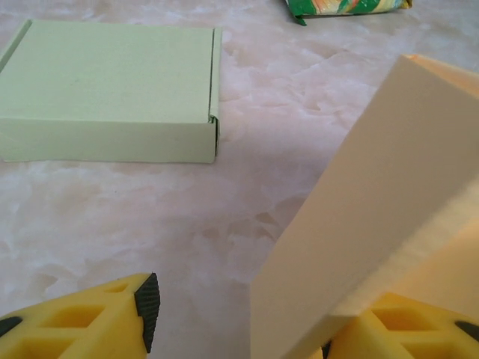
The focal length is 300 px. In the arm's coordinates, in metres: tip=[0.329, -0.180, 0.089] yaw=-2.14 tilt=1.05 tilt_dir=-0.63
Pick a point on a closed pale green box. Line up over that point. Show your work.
Closed pale green box: pixel (111, 90)
Spot straight below the gripper: (221, 325)
Error right in the picture ~ -0.078 m
Error up in the picture ~ 0.129 m
Picture right, in the arm's axes = (cos(yaw), sin(yaw)) = (cos(-2.14), sin(-2.14)) = (-0.539, -0.842)
Picture up, in the arm's axes = (-sin(yaw), cos(yaw)) = (0.842, -0.539)
Move = error right * picture right + error up * picture up = -0.078 * (-0.539, -0.842) + 0.129 * (0.842, -0.539) = (0.151, -0.004) m
Goal = tip + move = (0.329, -0.180) + (0.151, -0.004) = (0.480, -0.184) m
Length of the move = sqrt(0.151**2 + (-0.004)**2) = 0.151 m
Lined up before the move (within 0.02 m)? 0.151 >= 0.02, so no
